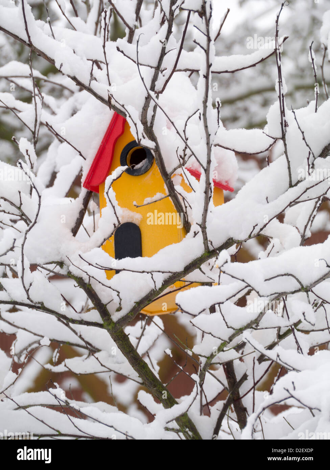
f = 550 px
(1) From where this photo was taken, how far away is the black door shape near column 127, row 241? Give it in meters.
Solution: 0.600 meters
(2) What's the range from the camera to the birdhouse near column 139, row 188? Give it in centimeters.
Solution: 59.6 centimeters
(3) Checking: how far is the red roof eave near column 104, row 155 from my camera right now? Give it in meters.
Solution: 0.610 meters
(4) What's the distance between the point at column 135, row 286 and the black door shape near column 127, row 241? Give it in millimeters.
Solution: 90 millimeters
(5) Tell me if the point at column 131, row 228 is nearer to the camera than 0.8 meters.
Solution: yes
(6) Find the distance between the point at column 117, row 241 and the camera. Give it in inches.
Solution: 24.0 inches
